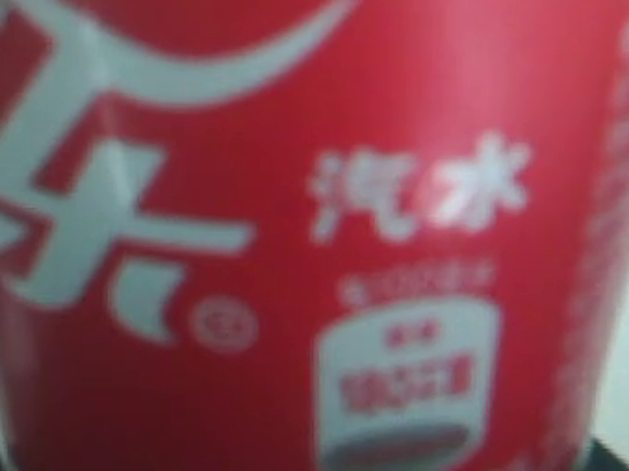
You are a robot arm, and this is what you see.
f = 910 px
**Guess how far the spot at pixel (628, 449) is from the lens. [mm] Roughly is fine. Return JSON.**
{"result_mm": 162}

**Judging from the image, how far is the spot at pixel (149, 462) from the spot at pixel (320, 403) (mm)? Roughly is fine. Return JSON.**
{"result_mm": 14}

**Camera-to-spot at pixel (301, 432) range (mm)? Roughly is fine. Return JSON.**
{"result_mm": 69}

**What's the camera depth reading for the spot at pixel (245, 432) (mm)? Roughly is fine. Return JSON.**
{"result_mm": 68}

